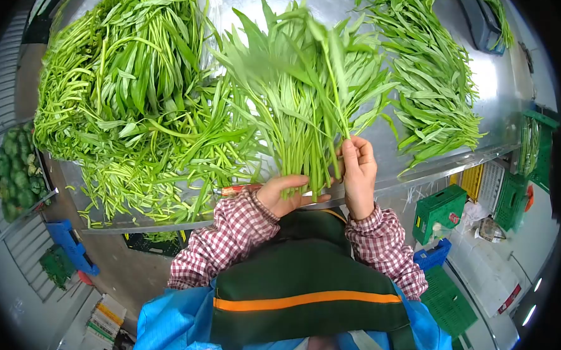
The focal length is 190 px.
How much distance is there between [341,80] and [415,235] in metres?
1.878

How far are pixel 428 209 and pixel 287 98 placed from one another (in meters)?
1.688

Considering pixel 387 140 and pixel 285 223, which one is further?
pixel 387 140

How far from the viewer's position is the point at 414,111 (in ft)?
1.215

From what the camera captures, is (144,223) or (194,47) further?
(144,223)

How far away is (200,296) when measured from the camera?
0.658 feet

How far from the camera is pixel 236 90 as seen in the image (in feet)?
1.171

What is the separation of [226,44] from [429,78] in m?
0.471

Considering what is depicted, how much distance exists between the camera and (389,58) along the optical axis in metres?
0.348

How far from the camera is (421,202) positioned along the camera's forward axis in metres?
1.387

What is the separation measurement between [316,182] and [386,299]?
211 mm

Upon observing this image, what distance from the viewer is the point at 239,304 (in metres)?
0.171

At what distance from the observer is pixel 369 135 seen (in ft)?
1.375

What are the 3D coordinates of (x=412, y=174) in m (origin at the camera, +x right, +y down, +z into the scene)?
(0.381, -0.002, 0.461)

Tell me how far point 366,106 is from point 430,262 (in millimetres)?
2414

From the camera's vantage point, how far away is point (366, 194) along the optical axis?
278mm

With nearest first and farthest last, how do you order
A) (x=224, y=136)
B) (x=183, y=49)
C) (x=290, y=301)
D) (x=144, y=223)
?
(x=290, y=301) → (x=183, y=49) → (x=224, y=136) → (x=144, y=223)

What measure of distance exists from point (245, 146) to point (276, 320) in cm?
32.7

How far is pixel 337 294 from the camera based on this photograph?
0.179 meters

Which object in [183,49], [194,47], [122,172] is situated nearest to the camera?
[183,49]

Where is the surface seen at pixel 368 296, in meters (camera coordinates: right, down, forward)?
(0.104, 0.140, 0.175)

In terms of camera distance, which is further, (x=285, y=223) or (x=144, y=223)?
(x=144, y=223)

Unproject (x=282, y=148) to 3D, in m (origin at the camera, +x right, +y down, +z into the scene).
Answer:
(0.003, -0.046, 0.335)
